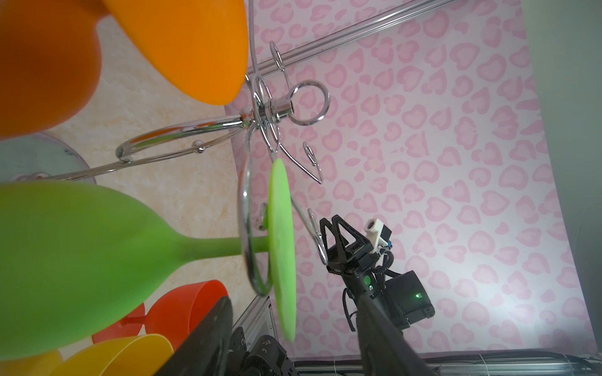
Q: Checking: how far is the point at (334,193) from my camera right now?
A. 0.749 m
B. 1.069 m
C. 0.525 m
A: A
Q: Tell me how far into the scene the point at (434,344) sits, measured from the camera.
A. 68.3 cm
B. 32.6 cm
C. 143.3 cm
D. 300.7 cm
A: A
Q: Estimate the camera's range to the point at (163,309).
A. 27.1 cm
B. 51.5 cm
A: A
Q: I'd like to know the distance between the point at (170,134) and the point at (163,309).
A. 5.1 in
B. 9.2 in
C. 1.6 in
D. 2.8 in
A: B
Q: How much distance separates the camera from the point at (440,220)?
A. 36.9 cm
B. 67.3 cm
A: B
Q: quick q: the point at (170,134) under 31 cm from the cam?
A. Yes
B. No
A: A
